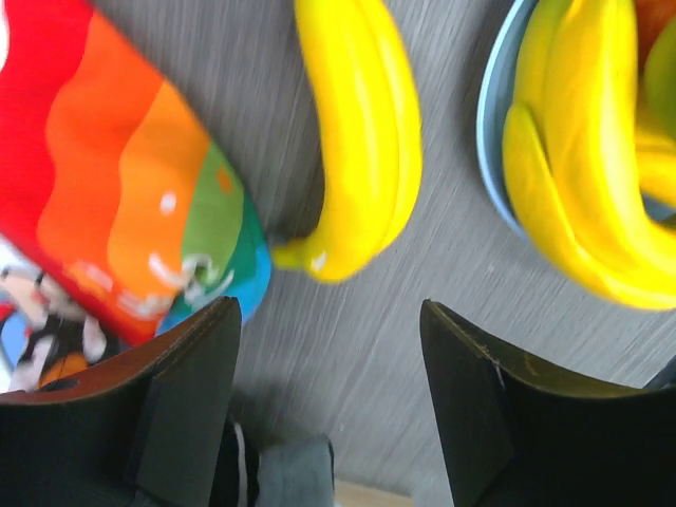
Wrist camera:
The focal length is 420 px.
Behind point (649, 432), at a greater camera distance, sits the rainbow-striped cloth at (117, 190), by 15.3 cm.
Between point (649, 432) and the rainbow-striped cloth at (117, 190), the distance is 21.5 cm.
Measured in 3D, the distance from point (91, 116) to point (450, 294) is 24.4 cm.
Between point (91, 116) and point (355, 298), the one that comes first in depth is point (91, 116).
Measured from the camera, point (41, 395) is 6.8 cm away.
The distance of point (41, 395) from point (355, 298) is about 24.4 cm.
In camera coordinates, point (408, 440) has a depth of 39.0 cm.
